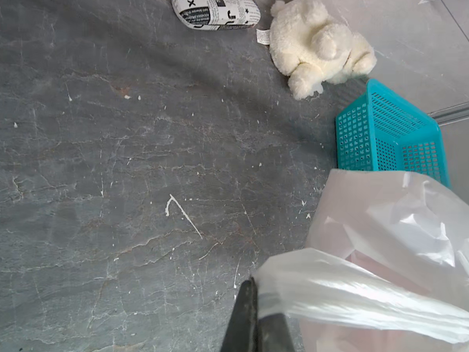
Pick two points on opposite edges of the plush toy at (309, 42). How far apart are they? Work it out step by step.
Actual size ≈ 13.6 cm
Opposite edges: (272, 57), (348, 27)
Size in the image = √((348 - 272)² + (57 - 27)²) = 82 px
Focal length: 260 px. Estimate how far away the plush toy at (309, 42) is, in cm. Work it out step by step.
Distance = focal length × actual size / size in the image = 260 × 13.6 / 82 = 43.1 cm
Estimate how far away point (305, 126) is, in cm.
52.7
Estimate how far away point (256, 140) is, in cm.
44.0
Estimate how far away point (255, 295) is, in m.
0.087
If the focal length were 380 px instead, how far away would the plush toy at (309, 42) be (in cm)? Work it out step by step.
Distance = focal length × actual size / size in the image = 380 × 13.6 / 82 = 63.0 cm
